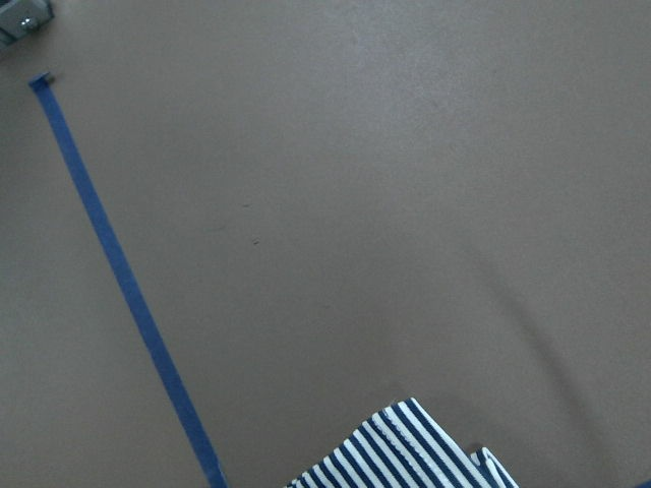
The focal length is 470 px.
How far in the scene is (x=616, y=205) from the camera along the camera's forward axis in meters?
0.222

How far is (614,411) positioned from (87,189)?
29.2 cm

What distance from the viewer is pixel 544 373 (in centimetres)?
21.6

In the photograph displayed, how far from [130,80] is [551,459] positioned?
0.296 meters

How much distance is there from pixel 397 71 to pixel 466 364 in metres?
0.154

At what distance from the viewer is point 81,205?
10.56 inches

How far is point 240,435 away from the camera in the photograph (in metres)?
0.235

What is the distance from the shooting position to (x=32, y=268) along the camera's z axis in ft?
0.875

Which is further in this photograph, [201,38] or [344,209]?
[201,38]

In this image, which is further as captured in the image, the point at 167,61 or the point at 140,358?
the point at 167,61

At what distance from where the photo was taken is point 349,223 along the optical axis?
24.3cm

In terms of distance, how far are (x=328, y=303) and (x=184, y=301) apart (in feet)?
0.253

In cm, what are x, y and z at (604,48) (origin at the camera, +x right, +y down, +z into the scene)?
(13.9, -9.7, 23.4)

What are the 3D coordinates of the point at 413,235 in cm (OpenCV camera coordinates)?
(4.4, -0.4, 23.6)

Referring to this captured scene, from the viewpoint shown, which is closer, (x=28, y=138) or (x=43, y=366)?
(x=43, y=366)

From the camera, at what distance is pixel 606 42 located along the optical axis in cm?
23.4

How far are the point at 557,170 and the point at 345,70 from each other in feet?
0.396

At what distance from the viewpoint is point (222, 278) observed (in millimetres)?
249

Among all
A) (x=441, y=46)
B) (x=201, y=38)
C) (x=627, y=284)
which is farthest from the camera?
(x=201, y=38)

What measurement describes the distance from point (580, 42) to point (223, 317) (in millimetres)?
230

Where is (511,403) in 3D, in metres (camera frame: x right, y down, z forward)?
(0.085, 0.074, 0.217)

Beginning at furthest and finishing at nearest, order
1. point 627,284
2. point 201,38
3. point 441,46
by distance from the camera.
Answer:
point 201,38, point 441,46, point 627,284

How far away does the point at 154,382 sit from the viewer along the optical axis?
9.67 inches
